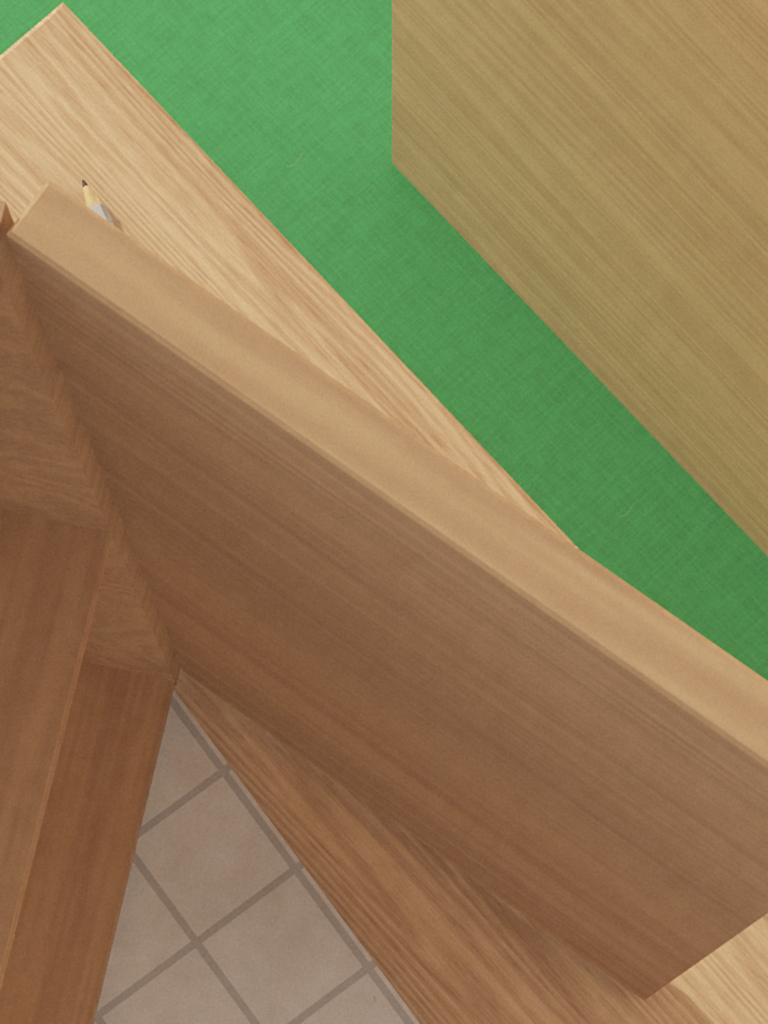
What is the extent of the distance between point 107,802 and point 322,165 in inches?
30.49

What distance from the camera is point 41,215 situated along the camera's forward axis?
653 millimetres

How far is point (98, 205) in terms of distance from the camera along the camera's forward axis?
4.090 ft

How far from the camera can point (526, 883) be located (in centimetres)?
109.5

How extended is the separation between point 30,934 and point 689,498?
75.9 centimetres

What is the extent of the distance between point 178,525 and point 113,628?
0.806 ft

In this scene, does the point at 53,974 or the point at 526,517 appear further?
the point at 53,974

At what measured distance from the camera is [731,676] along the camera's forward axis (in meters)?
0.63

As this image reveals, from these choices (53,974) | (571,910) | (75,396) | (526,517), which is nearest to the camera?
(526,517)

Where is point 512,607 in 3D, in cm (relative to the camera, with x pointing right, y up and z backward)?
(2.6, -1.9, -65.6)

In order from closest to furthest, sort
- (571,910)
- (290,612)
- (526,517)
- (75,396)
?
(526,517) → (75,396) → (290,612) → (571,910)

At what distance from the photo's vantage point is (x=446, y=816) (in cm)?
107.1

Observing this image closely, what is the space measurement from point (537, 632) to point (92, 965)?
55.5 centimetres

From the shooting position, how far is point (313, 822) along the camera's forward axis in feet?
3.96

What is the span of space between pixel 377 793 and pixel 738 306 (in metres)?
0.47

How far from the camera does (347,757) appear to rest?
1.11 m

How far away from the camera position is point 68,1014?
1179mm

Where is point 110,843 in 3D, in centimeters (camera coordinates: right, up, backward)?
(-9.9, -12.0, -119.1)

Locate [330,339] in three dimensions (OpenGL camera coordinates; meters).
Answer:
(-0.020, 0.065, -1.244)

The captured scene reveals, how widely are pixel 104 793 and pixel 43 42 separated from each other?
0.965 feet

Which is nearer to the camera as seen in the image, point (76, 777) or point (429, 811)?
point (429, 811)

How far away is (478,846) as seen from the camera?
1.09m

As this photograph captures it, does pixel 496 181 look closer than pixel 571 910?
No
